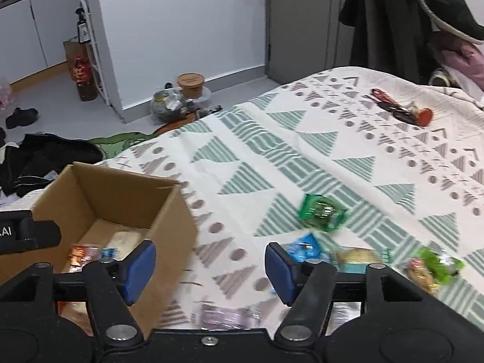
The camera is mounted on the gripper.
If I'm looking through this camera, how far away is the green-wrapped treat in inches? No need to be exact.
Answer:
10
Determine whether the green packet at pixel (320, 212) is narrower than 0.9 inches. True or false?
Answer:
false
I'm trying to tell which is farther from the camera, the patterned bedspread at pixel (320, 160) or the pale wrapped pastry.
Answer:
patterned bedspread
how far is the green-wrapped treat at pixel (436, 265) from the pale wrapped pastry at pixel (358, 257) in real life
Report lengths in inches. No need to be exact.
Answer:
4
